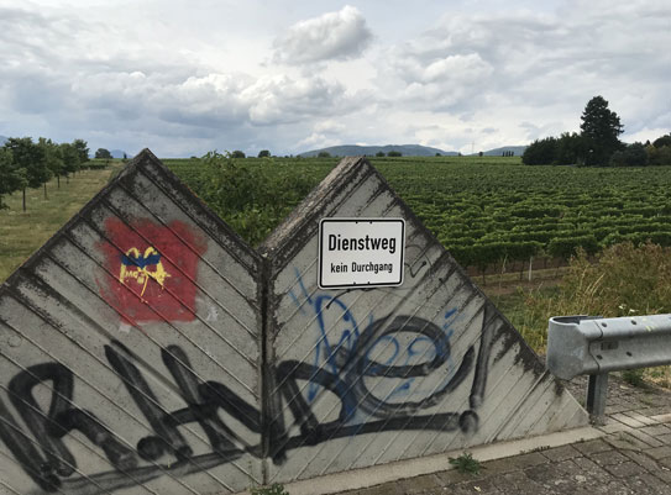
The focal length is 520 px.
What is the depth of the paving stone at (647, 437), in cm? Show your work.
Endpoints: (627, 432), (667, 443)
Physical size: about 32.2 cm
Apparent size = sqrt((667 - 627)^2 + (443 - 432)^2) = 41 px
Depth = focal length * physical size / apparent size = 520 * 32.2 / 41 = 408.4 cm
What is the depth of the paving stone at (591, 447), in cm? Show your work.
Endpoints: (577, 450), (608, 444)
Physical size: about 23.6 cm
Apparent size = sqrt((608 - 577)^2 + (450 - 444)^2) = 32 px
Depth = focal length * physical size / apparent size = 520 * 23.6 / 32 = 383.5 cm
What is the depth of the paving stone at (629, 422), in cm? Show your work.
Endpoints: (606, 423), (652, 419)
Physical size: about 37.5 cm
Apparent size = sqrt((652 - 606)^2 + (423 - 419)^2) = 46 px
Depth = focal length * physical size / apparent size = 520 * 37.5 / 46 = 423.9 cm
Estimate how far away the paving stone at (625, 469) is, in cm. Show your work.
Endpoints: (602, 466), (643, 469)
Physical size: about 27.9 cm
Apparent size = sqrt((643 - 602)^2 + (469 - 466)^2) = 41 px
Depth = focal length * physical size / apparent size = 520 * 27.9 / 41 = 353.9 cm
